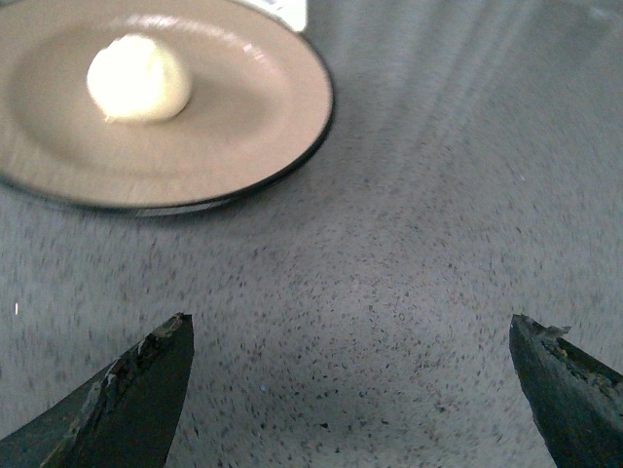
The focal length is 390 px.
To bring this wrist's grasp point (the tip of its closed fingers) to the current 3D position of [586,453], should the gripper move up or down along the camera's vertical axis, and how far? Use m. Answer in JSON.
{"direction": "down", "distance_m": 0.020}

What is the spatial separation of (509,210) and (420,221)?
0.079m

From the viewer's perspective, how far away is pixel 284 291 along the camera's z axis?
21.5 centimetres

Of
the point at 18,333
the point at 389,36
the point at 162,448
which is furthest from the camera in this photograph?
the point at 389,36

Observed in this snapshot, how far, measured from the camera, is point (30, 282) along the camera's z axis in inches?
7.58

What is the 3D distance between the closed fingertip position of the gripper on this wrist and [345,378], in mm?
105

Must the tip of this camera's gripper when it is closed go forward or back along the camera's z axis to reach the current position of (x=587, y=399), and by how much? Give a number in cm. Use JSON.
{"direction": "back", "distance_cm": 2.6}

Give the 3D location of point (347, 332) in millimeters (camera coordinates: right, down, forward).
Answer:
(19, 50, 208)

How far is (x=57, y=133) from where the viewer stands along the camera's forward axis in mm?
218

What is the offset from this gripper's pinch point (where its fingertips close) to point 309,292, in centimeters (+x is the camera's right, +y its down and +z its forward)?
(-0.9, 0.8, 11.7)

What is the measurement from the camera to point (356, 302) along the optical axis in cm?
22.0

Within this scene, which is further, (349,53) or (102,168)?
(349,53)

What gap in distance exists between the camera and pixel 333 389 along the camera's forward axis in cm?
19.0

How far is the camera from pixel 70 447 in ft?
0.198

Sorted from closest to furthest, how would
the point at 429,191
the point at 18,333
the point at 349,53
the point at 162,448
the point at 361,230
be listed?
the point at 162,448 < the point at 18,333 < the point at 361,230 < the point at 429,191 < the point at 349,53

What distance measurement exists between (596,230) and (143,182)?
319mm

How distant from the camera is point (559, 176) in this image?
0.327m

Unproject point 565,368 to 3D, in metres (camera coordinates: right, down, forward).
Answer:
(0.053, 0.027, 0.080)

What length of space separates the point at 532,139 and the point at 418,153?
128mm

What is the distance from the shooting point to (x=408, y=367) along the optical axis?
20.3 cm

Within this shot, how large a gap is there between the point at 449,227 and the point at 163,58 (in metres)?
0.212

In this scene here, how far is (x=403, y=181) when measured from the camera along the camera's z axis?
0.287 meters

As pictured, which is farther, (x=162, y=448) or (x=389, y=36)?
(x=389, y=36)

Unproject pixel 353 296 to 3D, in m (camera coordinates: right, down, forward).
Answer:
(0.024, 0.033, 0.221)

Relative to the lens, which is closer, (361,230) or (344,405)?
(344,405)

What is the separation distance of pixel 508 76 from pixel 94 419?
482 millimetres

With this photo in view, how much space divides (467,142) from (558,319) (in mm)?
164
